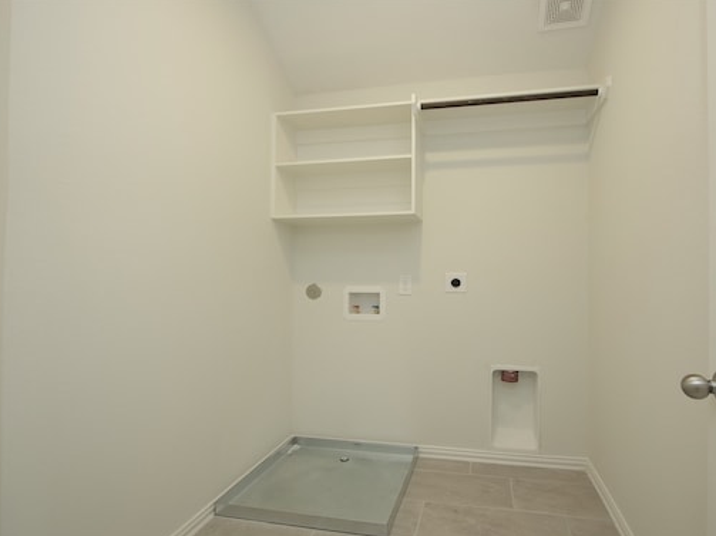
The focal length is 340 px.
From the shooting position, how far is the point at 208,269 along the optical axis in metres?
1.63

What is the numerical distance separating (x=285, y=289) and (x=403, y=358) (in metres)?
0.91

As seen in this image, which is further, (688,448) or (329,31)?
(329,31)

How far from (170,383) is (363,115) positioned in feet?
5.78

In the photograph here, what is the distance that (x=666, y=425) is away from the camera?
1001 millimetres

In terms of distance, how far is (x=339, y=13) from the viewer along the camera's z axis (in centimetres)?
192

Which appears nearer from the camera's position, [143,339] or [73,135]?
[73,135]

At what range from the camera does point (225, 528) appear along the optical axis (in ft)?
5.14

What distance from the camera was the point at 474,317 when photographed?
2.05 metres

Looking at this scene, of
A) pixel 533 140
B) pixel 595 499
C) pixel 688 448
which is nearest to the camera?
pixel 688 448

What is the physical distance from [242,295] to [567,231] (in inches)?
75.1

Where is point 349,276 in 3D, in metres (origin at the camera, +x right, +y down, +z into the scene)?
(-0.04, 0.06, 2.29)

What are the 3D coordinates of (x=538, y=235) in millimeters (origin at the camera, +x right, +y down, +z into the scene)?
(1115, -200, 1947)

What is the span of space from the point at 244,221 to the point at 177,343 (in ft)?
2.37

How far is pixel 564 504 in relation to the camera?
1.56 meters

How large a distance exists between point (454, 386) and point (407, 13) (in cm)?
220

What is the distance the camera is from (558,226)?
75.4 inches

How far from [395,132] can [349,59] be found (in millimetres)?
519

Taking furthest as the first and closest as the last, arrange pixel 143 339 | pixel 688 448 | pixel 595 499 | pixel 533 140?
pixel 533 140
pixel 595 499
pixel 143 339
pixel 688 448

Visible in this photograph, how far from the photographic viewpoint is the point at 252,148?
1.97 metres

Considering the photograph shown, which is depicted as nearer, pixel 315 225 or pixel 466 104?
pixel 466 104

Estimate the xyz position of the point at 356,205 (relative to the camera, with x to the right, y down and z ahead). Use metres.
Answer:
(0.01, -0.43, 2.28)

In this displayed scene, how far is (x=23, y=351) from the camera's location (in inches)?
39.0
